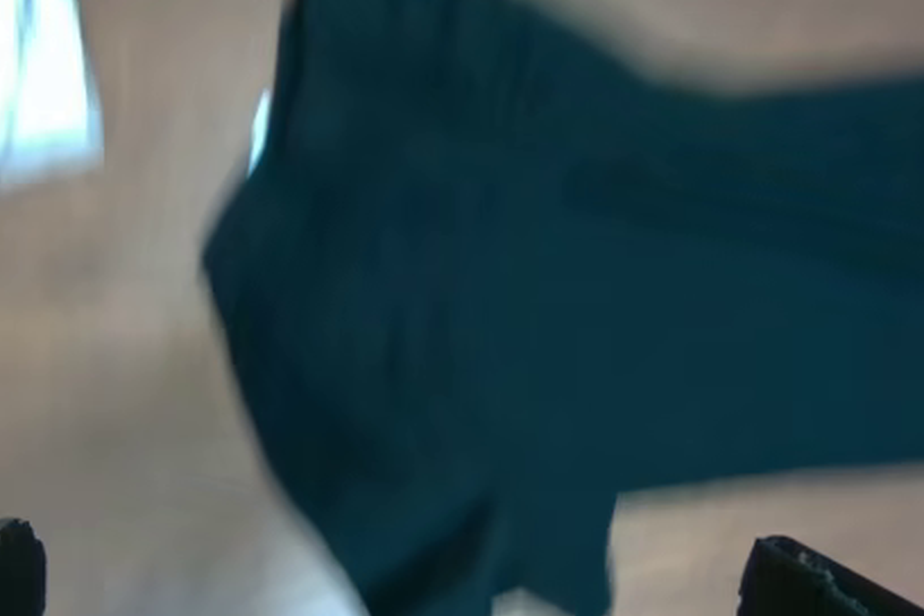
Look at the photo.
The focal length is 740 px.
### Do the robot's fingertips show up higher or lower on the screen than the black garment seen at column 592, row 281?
Lower

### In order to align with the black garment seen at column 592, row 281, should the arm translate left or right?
Right

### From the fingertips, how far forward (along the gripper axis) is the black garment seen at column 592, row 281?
About 36.1 cm

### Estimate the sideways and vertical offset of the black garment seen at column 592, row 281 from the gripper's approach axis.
12.6 cm right, 12.4 cm down

